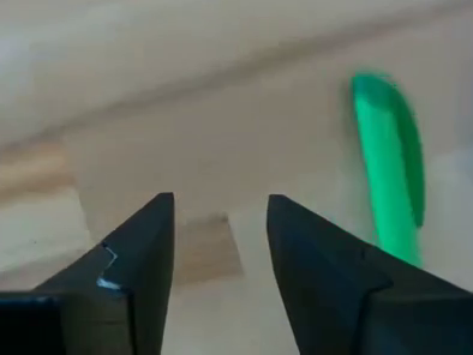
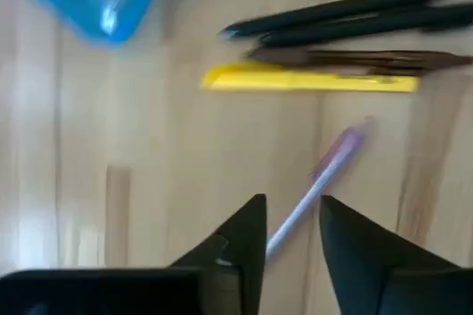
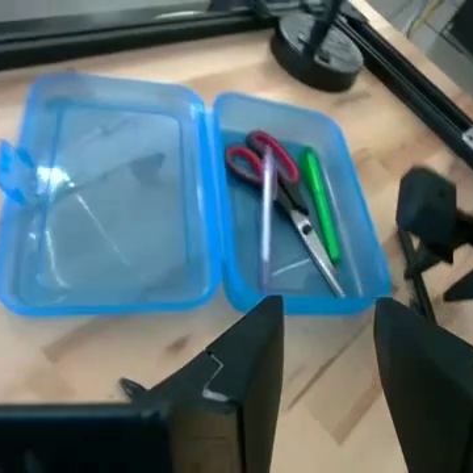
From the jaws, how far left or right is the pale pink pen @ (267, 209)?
3.2 centimeters to the left, roughly.
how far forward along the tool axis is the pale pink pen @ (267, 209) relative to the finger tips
Roughly 26.4 centimeters.
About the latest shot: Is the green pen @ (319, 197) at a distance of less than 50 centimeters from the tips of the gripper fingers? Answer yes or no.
yes
